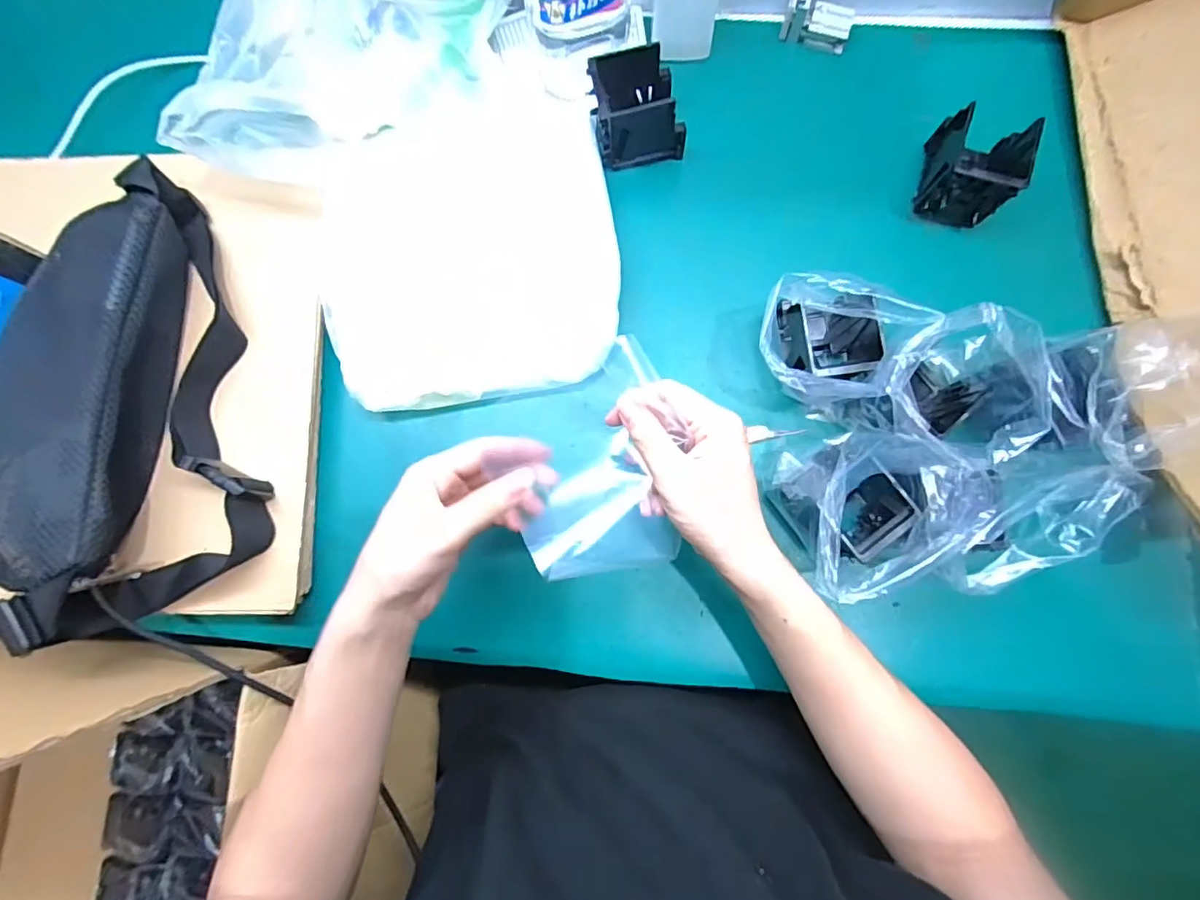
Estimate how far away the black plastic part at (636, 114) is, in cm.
46.9
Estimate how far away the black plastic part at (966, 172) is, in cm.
45.7
